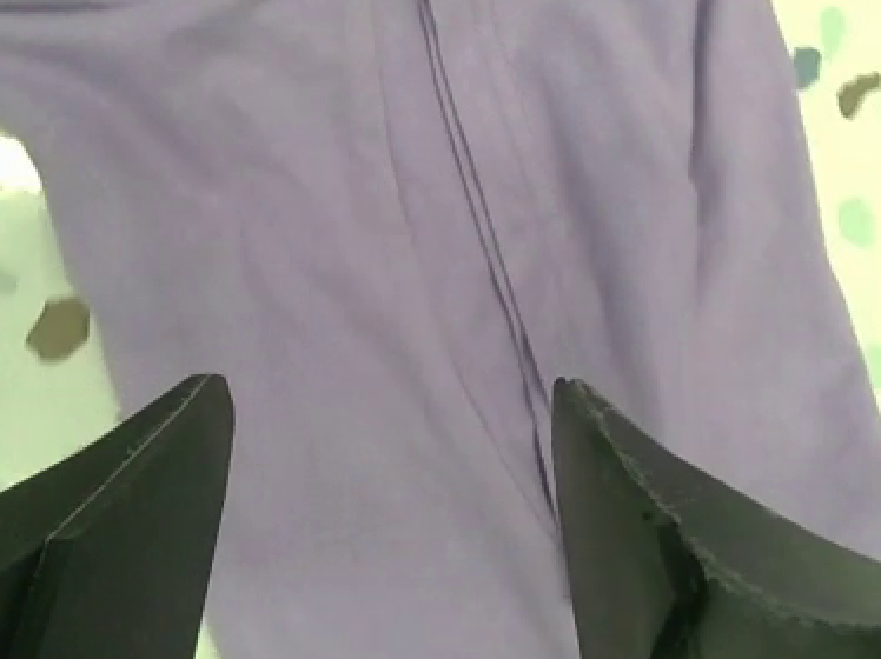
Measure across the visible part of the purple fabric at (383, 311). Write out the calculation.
Actual size: about 22.0 cm
Opposite edges: (113, 377), (814, 206)
Size in the image = sqrt((814 - 113)^2 + (377 - 206)^2) = 722 px
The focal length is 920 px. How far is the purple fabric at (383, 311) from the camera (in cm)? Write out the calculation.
Depth = focal length * actual size / size in the image = 920 * 22.0 / 722 = 28.0 cm
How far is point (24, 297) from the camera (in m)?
0.242
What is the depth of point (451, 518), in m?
0.274
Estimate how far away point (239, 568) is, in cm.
26.0
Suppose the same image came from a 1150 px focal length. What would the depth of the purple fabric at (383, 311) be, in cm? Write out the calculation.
Depth = focal length * actual size / size in the image = 1150 * 22.0 / 722 = 35.0 cm
